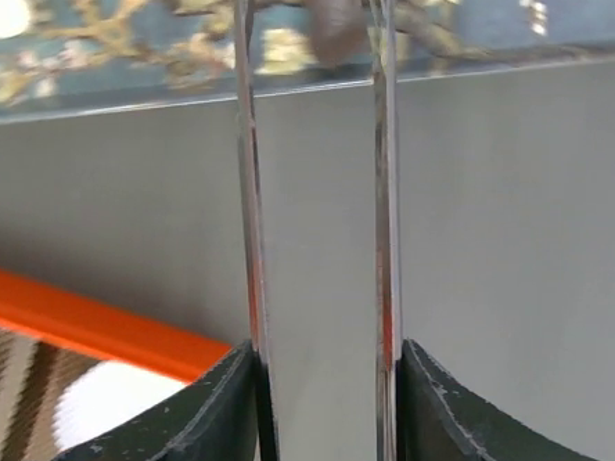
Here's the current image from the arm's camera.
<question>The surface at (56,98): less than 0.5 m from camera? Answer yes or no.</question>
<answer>yes</answer>
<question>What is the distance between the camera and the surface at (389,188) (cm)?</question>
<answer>approx. 29.8 cm</answer>
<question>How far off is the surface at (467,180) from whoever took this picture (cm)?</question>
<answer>approx. 30.2 cm</answer>
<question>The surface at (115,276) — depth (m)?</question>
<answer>approx. 0.291 m</answer>
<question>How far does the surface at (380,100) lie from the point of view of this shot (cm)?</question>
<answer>approx. 28.6 cm</answer>
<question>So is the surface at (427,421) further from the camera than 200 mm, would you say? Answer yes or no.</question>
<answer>no</answer>
